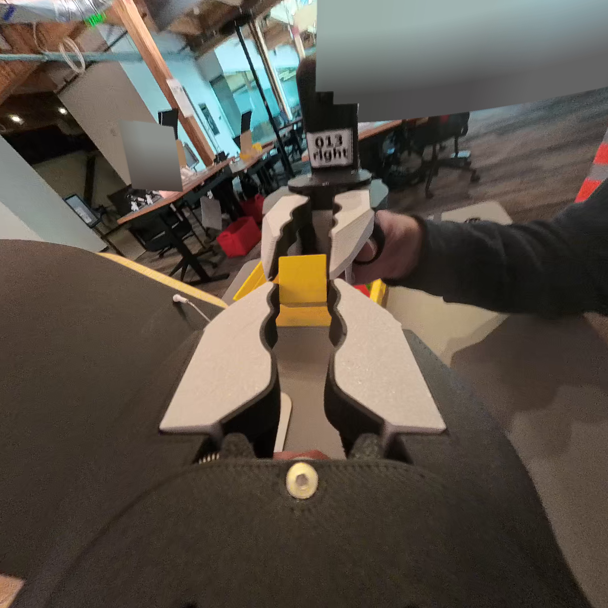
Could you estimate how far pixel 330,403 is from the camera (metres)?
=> I'd estimate 0.072 m.
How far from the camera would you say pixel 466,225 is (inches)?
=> Depth: 11.0 in.
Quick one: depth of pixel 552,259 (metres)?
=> Roughly 0.269 m.
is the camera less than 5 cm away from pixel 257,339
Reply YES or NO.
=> NO
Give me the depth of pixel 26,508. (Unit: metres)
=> It's 0.192 m away.
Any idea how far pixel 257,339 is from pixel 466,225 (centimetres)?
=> 29.1 cm
